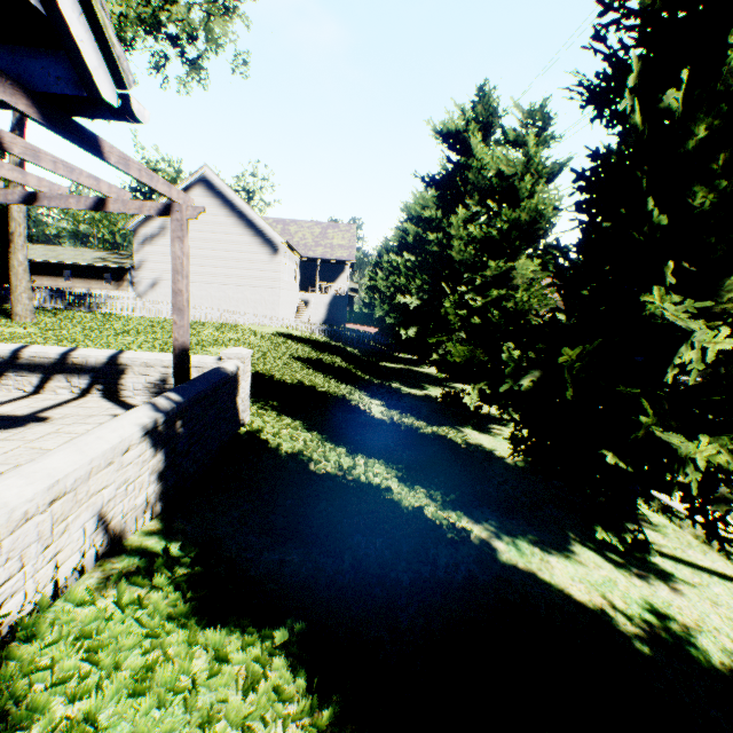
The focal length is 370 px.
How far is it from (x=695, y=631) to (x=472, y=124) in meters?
15.7

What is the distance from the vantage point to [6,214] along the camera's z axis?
27.6 meters

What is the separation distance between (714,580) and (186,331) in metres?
8.09

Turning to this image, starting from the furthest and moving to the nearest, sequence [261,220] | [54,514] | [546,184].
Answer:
[261,220] → [546,184] → [54,514]

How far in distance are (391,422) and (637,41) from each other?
337 inches

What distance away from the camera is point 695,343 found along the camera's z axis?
418 centimetres

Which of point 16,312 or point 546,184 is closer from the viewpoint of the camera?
point 546,184

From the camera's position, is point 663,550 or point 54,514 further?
point 663,550

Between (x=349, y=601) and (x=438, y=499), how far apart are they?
279 centimetres

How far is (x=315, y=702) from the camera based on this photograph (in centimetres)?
206

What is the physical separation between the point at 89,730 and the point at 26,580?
1.07 m

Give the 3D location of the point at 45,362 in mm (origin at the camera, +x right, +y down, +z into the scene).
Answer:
(-5602, -70, 6391)

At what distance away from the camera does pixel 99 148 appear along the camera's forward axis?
3.03 metres

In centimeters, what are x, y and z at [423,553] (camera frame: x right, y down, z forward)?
(68, 223, 437)

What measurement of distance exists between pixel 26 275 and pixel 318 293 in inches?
905

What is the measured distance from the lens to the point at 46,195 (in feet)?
14.6

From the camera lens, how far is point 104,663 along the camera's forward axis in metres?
1.85

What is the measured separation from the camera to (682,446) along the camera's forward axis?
4301 millimetres

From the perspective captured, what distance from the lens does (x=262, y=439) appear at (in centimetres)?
681

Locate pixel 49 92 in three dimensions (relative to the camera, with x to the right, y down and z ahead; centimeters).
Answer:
(-213, -184, 246)

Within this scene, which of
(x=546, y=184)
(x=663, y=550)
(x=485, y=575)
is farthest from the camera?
(x=546, y=184)

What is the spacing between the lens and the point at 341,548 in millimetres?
4125

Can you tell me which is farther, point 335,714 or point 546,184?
point 546,184
